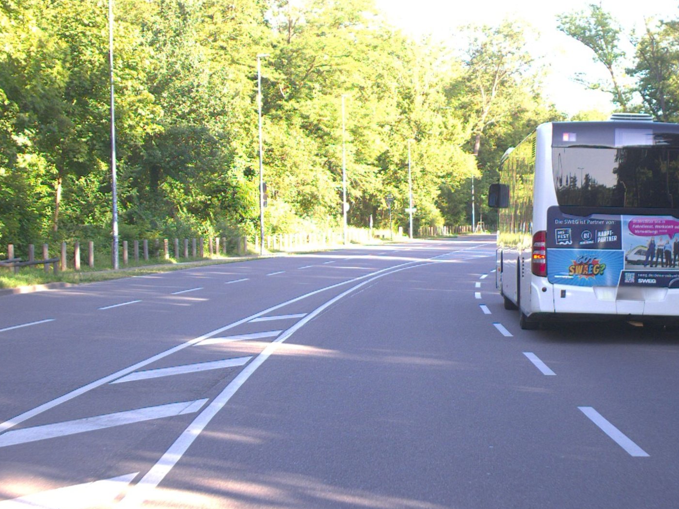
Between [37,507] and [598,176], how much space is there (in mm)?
12528

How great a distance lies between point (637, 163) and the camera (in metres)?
20.5

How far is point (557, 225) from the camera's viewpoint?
20.6m

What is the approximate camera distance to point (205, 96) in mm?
70835

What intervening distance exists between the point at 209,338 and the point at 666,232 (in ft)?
21.3

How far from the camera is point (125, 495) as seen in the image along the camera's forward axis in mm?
9684

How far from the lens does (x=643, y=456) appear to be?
452 inches

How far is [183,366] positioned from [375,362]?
88.6 inches

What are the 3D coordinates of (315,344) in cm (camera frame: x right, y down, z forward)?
(-32, 118, 2180)

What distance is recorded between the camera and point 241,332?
78.9ft

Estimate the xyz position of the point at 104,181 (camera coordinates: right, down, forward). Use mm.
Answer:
(-9774, -3053, 69259)

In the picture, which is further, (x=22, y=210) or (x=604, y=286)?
(x=22, y=210)

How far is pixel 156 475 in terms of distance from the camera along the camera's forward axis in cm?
1042

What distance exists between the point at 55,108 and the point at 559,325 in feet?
101

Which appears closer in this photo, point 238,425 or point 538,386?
point 238,425

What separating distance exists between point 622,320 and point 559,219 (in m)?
1.47

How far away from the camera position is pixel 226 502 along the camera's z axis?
945 cm

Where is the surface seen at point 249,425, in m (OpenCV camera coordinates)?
(-0.71, 1.34, 13.10)

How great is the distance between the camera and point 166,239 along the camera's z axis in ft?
215

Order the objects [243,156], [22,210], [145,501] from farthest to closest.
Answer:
[243,156] → [22,210] → [145,501]

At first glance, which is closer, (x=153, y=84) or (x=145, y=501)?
(x=145, y=501)

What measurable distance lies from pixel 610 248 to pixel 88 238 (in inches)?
1543

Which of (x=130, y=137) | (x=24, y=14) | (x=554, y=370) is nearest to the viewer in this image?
(x=554, y=370)
